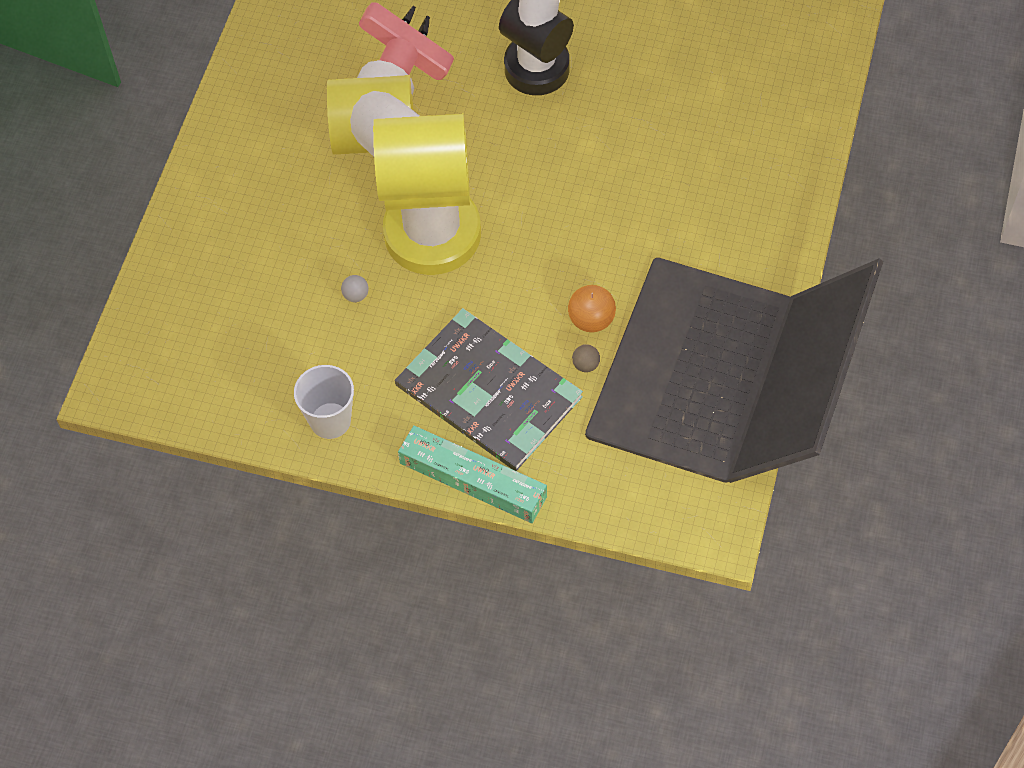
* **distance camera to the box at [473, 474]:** 2.66 m
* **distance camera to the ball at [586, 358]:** 2.75 m
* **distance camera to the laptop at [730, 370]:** 2.76 m
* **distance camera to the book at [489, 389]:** 2.75 m
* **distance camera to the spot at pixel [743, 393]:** 2.75 m
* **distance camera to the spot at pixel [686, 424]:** 2.72 m
